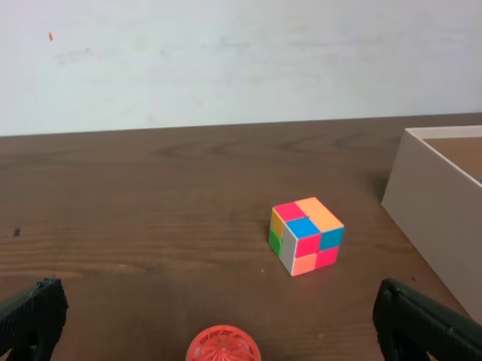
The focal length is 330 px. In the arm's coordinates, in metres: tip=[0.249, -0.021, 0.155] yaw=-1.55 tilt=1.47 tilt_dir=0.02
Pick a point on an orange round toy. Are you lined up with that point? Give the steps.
Orange round toy: at (222, 344)
Where the gripper would land if lowered straight down: below the image
Offset right in the image ≈ 0.004 m
Offset up in the image ≈ 0.071 m
Image right, in the arm's axes = (cos(yaw), sin(yaw)) = (cos(-1.55), sin(-1.55)) = (0.021, -1.000)
Image up, in the arm's axes = (-sin(yaw), cos(yaw)) = (1.000, 0.021)
Move = offset right × image right + offset up × image up = 0.004 × (0.021, -1.000) + 0.071 × (1.000, 0.021) = (0.071, -0.003) m
New position = tip + move = (0.249, -0.021) + (0.071, -0.003) = (0.320, -0.024) m
Length of the move = √(0.071² + (-0.003)²) = 0.071 m
Lined up (within 0.02 m)? 0.071 ≥ 0.02, so no
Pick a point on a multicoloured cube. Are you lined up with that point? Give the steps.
Multicoloured cube: at (306, 230)
Where the gripper would land if lowered straight down: below the image
Offset right in the image ≈ 0.081 m
Offset up in the image ≈ 0.162 m
Image right, in the arm's axes = (cos(yaw), sin(yaw)) = (cos(-1.55), sin(-1.55)) = (0.021, -1.000)
Image up, in the arm's axes = (-sin(yaw), cos(yaw)) = (1.000, 0.021)
Move = offset right × image right + offset up × image up = 0.081 × (0.021, -1.000) + 0.162 × (1.000, 0.021) = (0.164, -0.078) m
New position = tip + move = (0.249, -0.021) + (0.164, -0.078) = (0.413, -0.099) m
Length of the move = √(0.164² + (-0.078)²) = 0.182 m
Lined up (within 0.02 m)? 0.182 ≥ 0.02, so no
